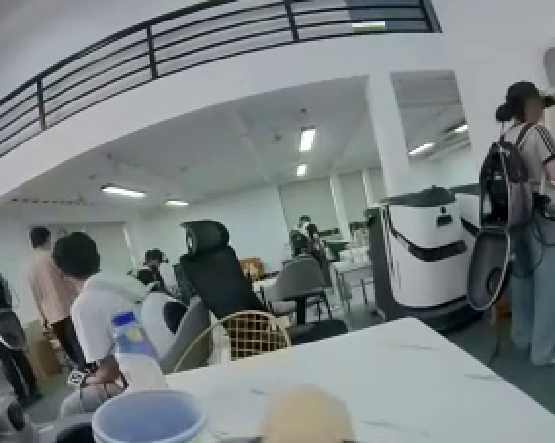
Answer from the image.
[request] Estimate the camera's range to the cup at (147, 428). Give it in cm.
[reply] 17.2
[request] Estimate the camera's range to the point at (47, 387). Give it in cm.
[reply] 275.4
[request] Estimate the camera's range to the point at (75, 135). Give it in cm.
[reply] 293.1
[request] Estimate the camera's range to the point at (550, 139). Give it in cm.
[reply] 113.0
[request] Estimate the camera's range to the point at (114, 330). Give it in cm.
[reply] 44.0
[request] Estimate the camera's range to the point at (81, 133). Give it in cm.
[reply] 292.9
